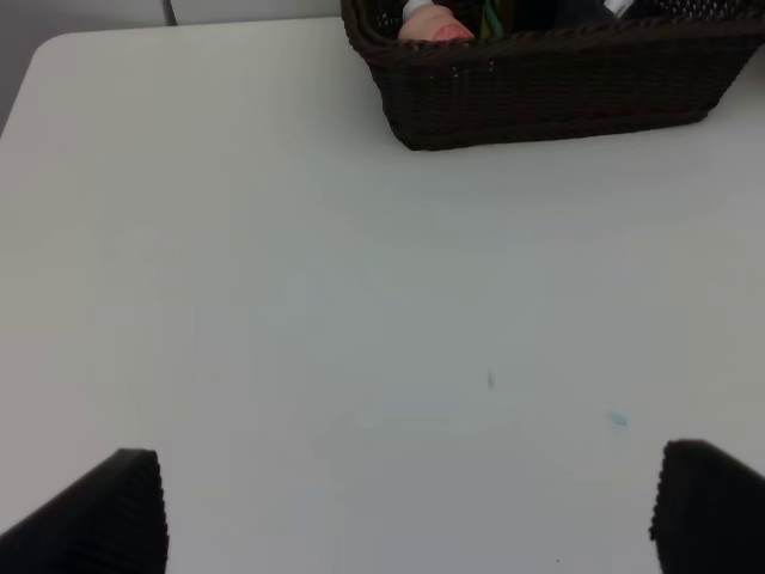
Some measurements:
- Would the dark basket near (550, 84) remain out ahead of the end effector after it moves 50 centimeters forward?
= Nope
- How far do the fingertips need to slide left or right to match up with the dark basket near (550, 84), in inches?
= 4.0 to the right
